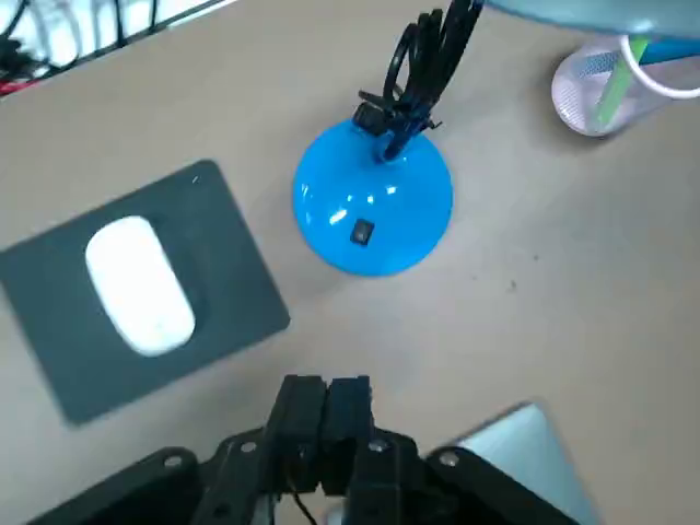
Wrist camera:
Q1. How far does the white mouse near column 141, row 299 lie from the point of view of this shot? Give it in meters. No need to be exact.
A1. 0.34

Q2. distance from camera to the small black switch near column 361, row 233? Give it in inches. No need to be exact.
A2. 14

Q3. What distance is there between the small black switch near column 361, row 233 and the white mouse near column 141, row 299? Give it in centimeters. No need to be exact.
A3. 19

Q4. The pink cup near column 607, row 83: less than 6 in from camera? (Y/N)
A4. N

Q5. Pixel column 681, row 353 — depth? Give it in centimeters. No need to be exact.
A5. 39

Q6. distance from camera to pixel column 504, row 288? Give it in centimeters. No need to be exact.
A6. 38

